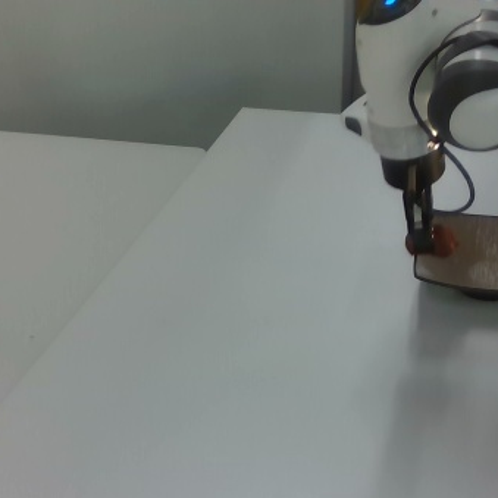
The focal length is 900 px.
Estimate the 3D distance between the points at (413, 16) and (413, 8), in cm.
0.9
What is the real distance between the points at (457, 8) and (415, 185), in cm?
21.6
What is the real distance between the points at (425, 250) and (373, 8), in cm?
34.8
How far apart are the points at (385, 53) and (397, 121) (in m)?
0.087
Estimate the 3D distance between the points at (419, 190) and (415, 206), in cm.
2.4
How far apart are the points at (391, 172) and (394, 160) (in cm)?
1.8
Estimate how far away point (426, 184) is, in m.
1.085
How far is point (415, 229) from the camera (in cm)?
110.4
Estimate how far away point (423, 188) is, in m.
1.087
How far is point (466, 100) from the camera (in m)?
0.882
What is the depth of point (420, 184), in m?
1.083
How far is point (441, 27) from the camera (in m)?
0.940
